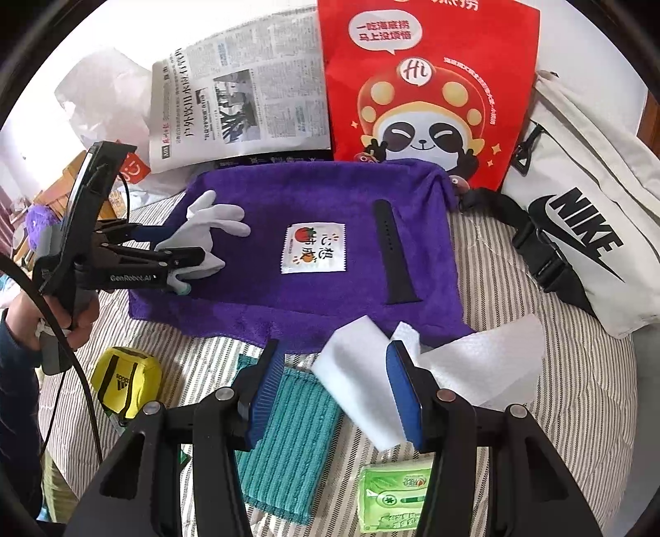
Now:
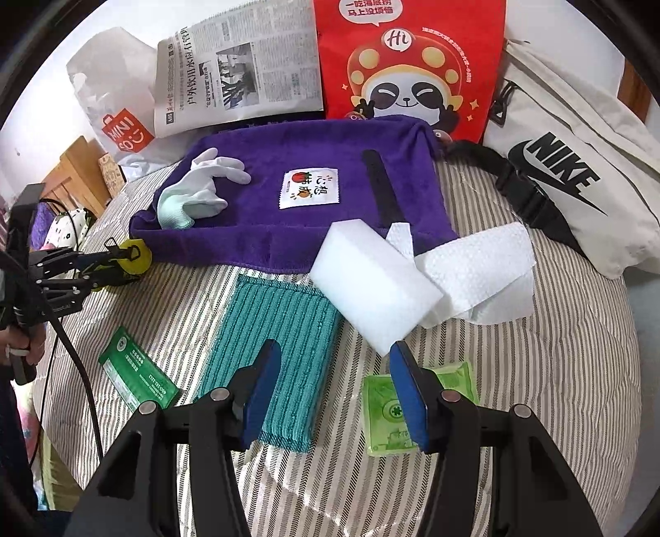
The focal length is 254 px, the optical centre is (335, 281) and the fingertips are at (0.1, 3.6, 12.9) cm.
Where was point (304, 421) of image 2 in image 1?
[305, 502]
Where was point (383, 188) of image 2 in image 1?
[394, 254]
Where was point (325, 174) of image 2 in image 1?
[331, 232]
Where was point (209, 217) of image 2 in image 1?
[206, 278]
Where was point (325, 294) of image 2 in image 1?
[327, 388]
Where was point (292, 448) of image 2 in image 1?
[294, 519]
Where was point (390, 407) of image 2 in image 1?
[383, 497]
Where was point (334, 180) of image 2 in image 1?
[341, 240]
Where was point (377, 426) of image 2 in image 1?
[370, 511]
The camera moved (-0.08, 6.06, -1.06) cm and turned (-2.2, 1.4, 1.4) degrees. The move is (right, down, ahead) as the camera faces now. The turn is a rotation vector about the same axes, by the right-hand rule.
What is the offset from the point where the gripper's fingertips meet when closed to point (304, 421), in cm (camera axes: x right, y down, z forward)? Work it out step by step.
In image 1: (305, 502)
Lens distortion: too large to triangulate
Estimated depth ≈ 14.1 cm
Right of the camera ≈ -1.9 cm
Down from the camera ≈ 8.8 cm
From the fingertips = (right, down, depth) − fingertips = (-1.9, 8.8, 14.1) − (0.1, 3.6, 12.9) = (-2.0, 5.2, 1.2) cm
Between the fingers? no
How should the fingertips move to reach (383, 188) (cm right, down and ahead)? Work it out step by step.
In image 1: (394, 254)
Lens distortion: too large to triangulate
Estimated depth ≈ 25.7 cm
Right of the camera ≈ 5.2 cm
Down from the camera ≈ -10.0 cm
From the fingertips = (right, down, depth) − fingertips = (5.2, -10.0, 25.7) − (0.1, 3.6, 12.9) = (5.1, -13.6, 12.8) cm
Between the fingers? no
